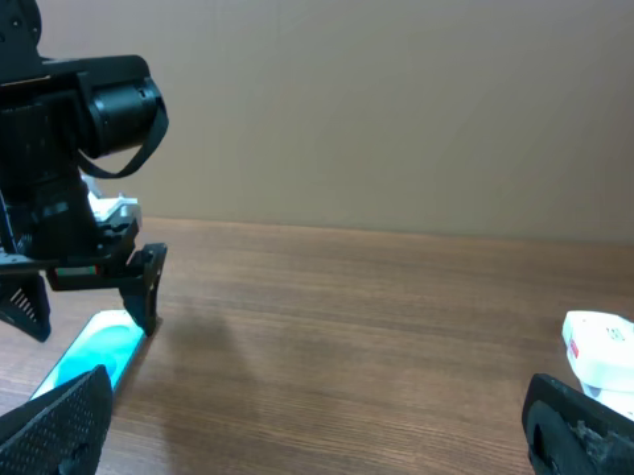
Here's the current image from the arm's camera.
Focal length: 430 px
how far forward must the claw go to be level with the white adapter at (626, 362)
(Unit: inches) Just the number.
6.2

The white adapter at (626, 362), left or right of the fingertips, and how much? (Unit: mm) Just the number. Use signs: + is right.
+210

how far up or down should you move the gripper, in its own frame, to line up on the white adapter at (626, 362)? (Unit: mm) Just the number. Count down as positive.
+128

